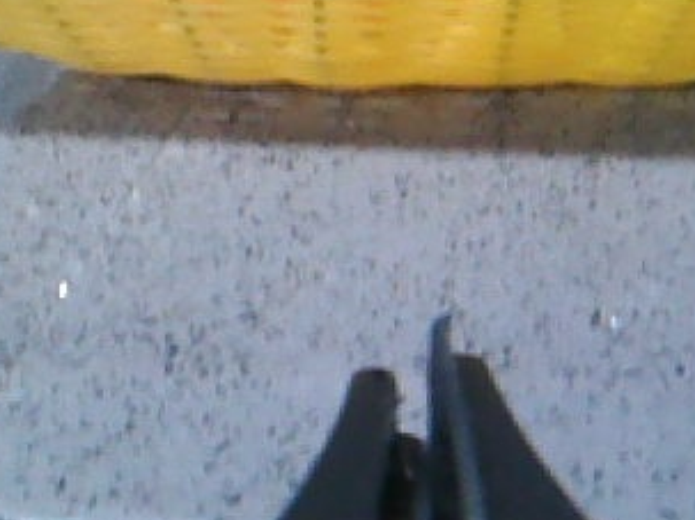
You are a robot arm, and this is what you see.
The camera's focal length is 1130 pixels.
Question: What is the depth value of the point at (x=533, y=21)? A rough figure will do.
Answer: It's 11 in away.

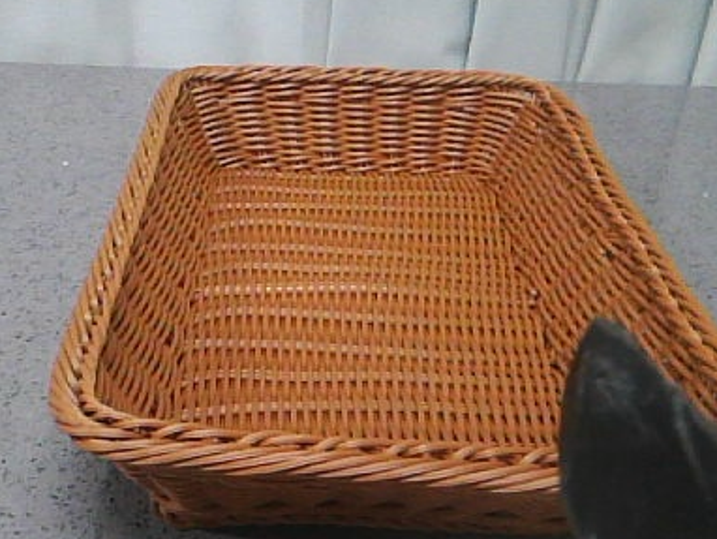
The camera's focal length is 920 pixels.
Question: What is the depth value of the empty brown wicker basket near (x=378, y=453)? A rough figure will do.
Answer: It's 12 in away.

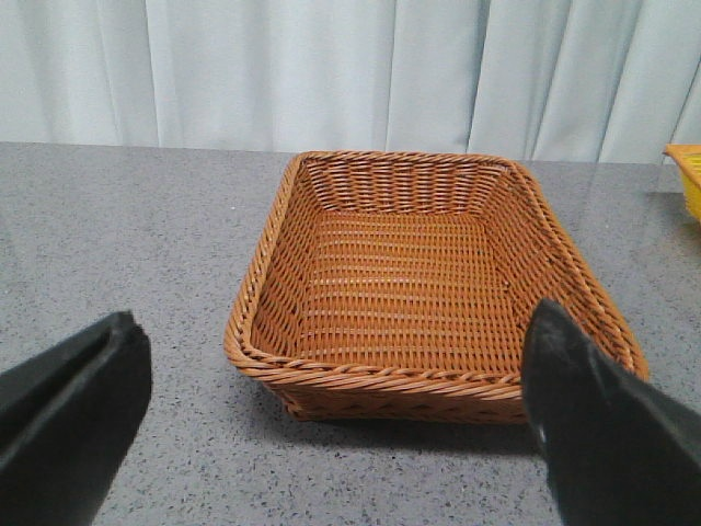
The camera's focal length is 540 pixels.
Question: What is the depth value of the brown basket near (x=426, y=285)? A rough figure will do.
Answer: It's 18 in away.

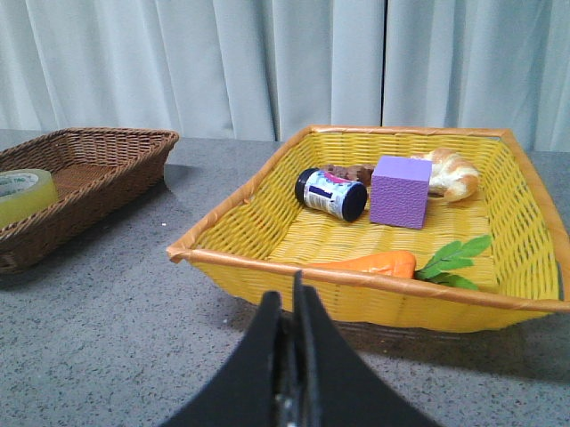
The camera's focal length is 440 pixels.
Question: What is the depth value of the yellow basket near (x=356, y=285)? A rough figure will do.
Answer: It's 12 in away.

